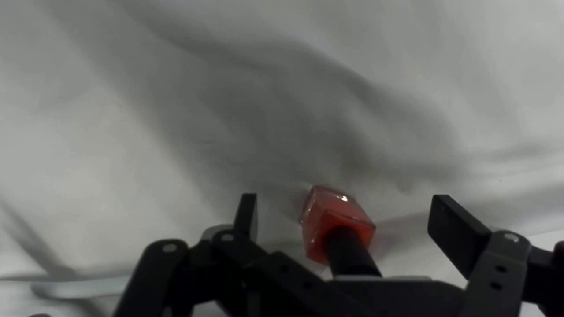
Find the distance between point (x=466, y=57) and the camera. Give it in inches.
6.9 in
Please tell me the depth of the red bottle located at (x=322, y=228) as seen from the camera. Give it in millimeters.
152 mm
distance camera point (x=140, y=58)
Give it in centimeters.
17.5 cm
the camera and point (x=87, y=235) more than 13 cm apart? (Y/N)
Y
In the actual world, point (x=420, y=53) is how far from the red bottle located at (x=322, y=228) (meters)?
0.109 m
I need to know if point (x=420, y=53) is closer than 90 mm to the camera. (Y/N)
N
